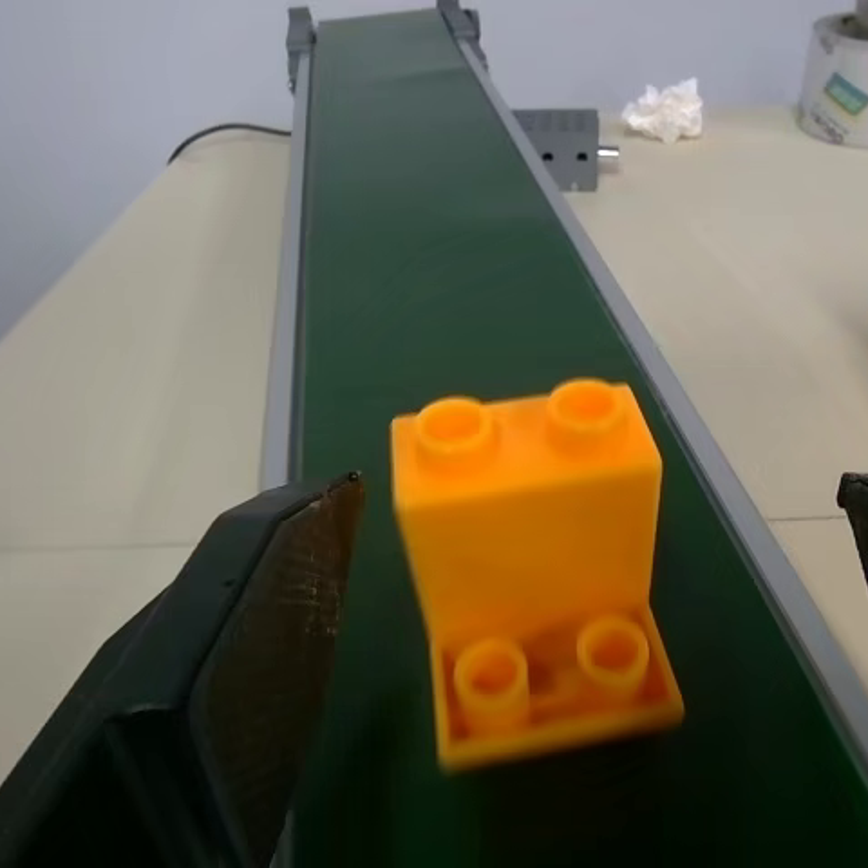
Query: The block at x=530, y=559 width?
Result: 3.4 centimeters
